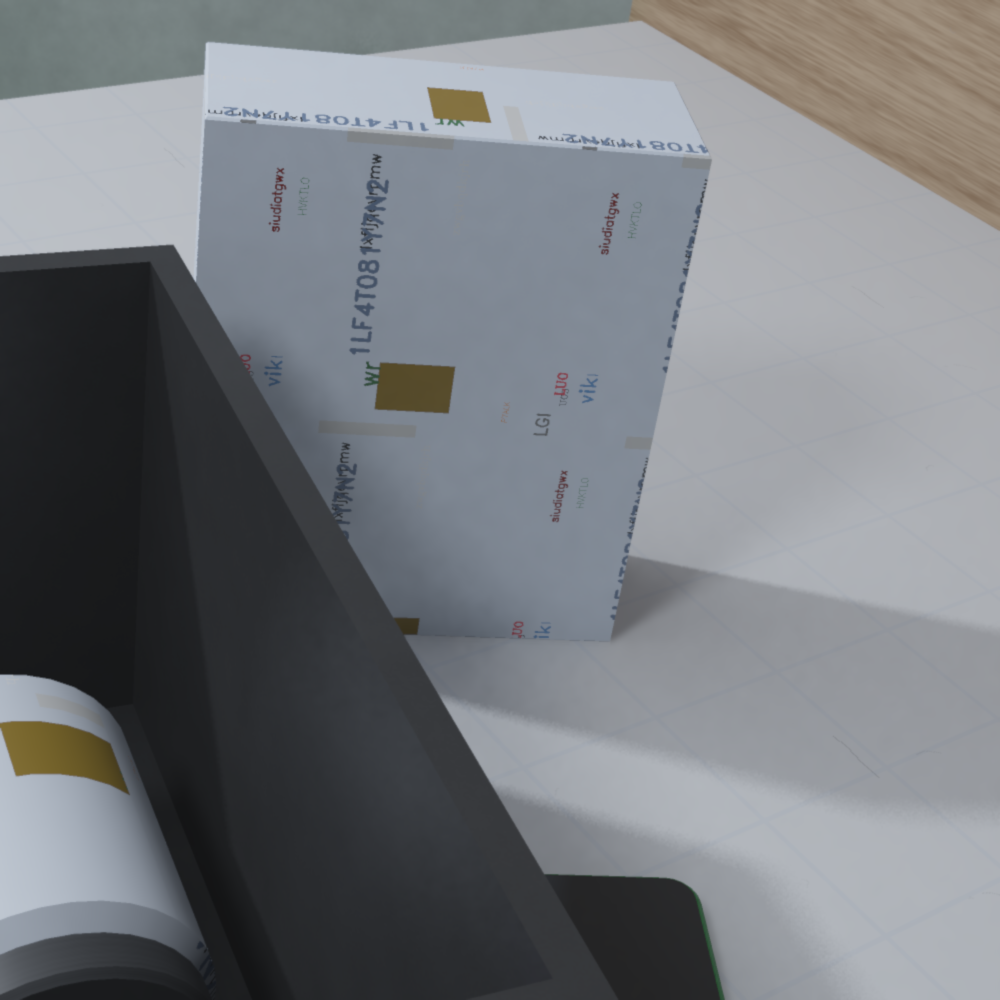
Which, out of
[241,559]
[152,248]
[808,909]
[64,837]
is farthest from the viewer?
[808,909]

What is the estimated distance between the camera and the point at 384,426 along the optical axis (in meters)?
0.654

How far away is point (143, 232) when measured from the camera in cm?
94.0

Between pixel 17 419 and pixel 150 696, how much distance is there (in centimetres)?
10.7

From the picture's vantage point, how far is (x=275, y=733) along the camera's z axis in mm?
498

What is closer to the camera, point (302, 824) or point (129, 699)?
point (302, 824)

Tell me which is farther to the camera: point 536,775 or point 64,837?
point 536,775

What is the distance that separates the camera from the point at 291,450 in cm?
48.6

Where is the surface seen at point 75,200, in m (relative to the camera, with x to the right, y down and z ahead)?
(-0.210, -0.148, 0.958)

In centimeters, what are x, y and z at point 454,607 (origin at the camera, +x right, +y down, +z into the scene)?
(-1.6, 3.9, 70.1)

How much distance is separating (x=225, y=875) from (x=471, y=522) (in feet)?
0.557

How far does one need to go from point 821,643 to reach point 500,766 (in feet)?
0.498

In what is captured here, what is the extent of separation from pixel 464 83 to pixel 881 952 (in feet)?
1.013

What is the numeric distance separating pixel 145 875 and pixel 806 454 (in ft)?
1.464

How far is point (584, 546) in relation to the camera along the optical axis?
692mm

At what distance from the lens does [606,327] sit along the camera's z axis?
2.105 feet

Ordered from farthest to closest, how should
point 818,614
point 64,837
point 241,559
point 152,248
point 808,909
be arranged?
point 818,614, point 808,909, point 152,248, point 241,559, point 64,837

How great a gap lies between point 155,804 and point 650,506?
0.270 metres

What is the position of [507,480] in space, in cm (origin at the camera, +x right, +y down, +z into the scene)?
(0.3, -0.7, 67.2)

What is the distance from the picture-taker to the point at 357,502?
67.0cm

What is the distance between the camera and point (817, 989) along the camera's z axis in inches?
23.21

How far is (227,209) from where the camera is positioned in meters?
0.601
